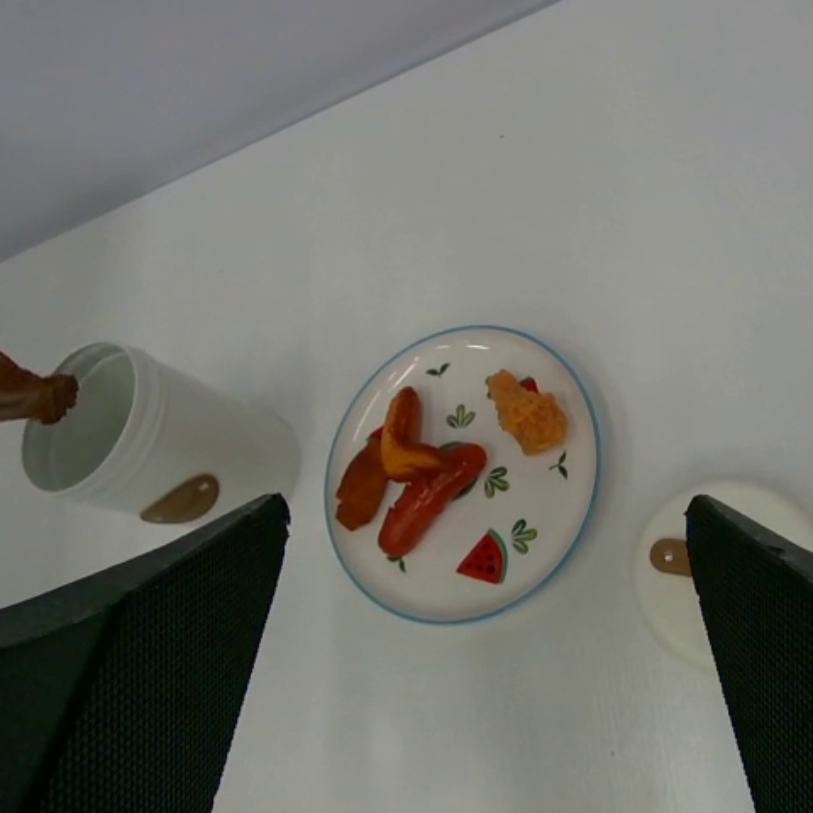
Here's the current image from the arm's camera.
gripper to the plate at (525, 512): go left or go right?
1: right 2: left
1

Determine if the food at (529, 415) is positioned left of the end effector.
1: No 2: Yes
1

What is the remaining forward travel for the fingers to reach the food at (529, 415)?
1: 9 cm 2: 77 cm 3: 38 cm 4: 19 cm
4

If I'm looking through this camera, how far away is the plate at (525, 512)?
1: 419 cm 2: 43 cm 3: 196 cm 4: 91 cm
2

